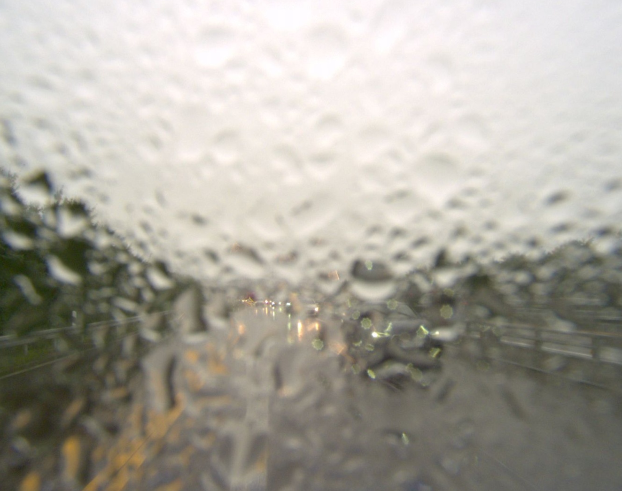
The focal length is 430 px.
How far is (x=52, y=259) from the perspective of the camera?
21645 mm

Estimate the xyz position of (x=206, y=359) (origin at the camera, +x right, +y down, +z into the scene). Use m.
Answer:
(-3.09, 3.31, 11.86)

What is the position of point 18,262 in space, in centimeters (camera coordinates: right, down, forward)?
(-1355, 78, 1854)

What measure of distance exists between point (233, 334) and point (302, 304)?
16696mm

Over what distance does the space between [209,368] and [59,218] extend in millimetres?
15121

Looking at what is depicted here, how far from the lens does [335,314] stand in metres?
33.4

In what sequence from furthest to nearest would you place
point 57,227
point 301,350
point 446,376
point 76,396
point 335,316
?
point 335,316, point 57,227, point 301,350, point 446,376, point 76,396

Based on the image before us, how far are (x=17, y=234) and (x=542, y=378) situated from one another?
20646mm

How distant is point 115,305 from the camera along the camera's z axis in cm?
3312

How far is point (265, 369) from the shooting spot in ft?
32.3

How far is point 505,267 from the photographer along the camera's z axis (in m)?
70.7

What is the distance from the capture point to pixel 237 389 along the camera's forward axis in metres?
7.60

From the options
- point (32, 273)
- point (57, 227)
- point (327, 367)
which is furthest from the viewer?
point (57, 227)

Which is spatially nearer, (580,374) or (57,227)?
(580,374)

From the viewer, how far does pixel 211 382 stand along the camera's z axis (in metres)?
8.39

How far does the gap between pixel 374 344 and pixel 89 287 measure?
2223 centimetres

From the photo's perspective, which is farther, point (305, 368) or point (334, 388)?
point (305, 368)

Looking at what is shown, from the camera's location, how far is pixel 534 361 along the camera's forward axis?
342 inches

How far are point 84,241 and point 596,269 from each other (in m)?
56.7

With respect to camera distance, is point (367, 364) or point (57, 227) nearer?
point (367, 364)

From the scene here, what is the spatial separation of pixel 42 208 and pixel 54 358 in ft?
47.0

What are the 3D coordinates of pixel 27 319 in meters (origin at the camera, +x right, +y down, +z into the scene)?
(-12.41, 3.17, 17.19)

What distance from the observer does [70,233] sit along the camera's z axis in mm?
20963
